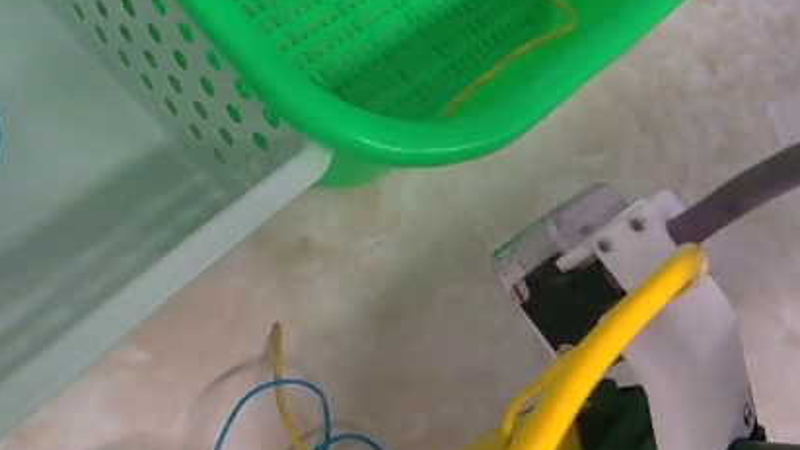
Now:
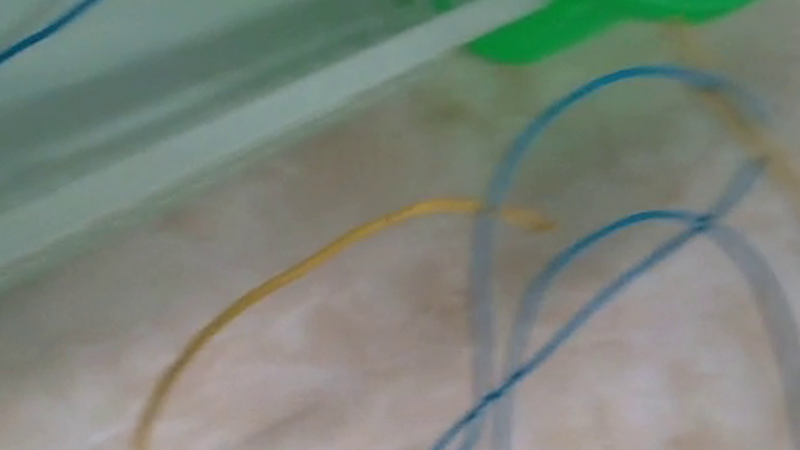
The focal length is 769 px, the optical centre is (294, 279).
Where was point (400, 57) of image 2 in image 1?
[168, 280]
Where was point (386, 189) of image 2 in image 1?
[238, 349]
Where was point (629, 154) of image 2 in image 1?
[494, 244]
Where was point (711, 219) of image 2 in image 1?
hidden
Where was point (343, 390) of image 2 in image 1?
out of view
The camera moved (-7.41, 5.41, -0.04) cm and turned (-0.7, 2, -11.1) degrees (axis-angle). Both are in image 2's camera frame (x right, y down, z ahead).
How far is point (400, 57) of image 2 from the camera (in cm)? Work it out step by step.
Same point in image 1: (168, 280)
Lens distortion: small
Without the rotation = (168, 280) rotated by (0.7, -2, 11.1) degrees = (143, 244)
Parallax in x = 143 - 400 = -257 px
Pixels from centre = 143 - 294 = -151 px
Depth = (focal length * move right - pixels from centre * move ahead) / parallax = (769 * (-7.41) - (-151) * (-0.04)) / (-257) = (-5698.29 - 6.04) / (-257) = -5704.33 / (-257) = 22.2 cm
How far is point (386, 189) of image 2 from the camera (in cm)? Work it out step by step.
Same point in image 1: (238, 349)
Lens distortion: small
Without the rotation = (238, 349) rotated by (0.7, -2, 11.1) degrees = (200, 325)
Parallax in x = 200 - 386 = -186 px
Pixels from centre = 200 - 294 = -94 px
Depth = (focal length * move right - pixels from centre * move ahead) / parallax = (769 * (-7.41) - (-94) * (-0.04)) / (-186) = (-5698.29 - 3.76) / (-186) = -5702.05 / (-186) = 30.7 cm
